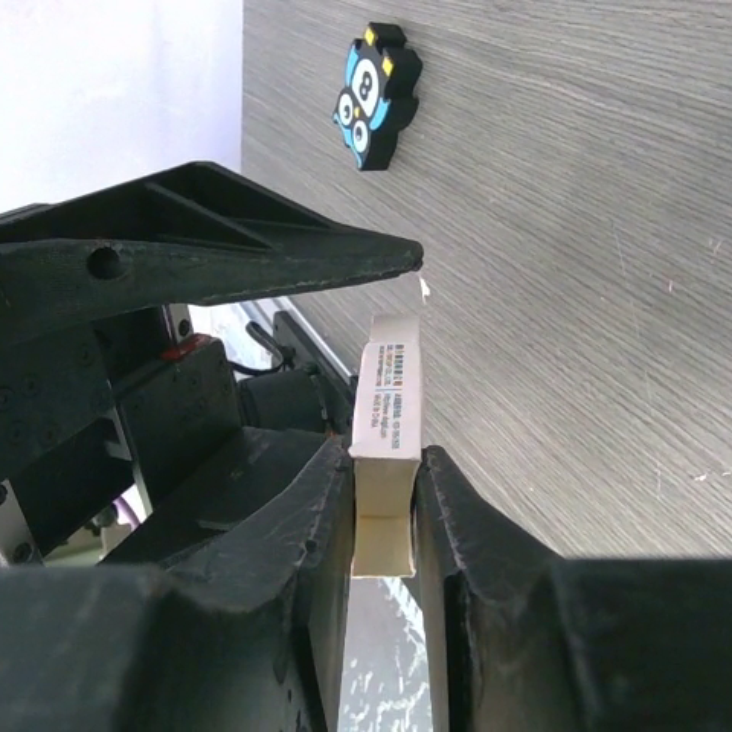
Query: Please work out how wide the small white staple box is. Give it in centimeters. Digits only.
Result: 1.4
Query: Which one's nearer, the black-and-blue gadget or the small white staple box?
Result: small white staple box
